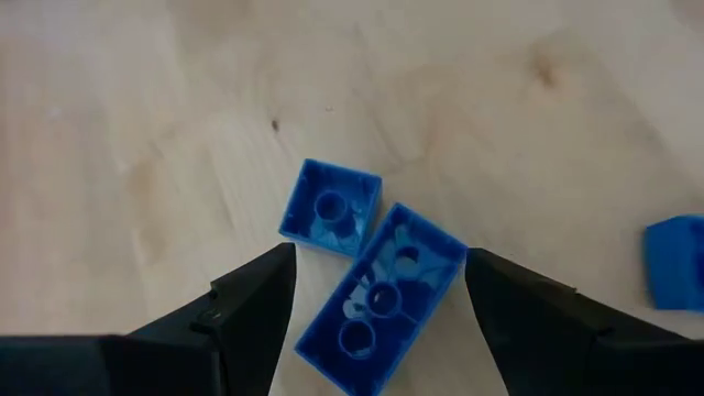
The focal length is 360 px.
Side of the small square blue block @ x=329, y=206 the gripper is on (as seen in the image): right
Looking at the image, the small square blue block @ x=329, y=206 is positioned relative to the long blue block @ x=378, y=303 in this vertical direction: up.
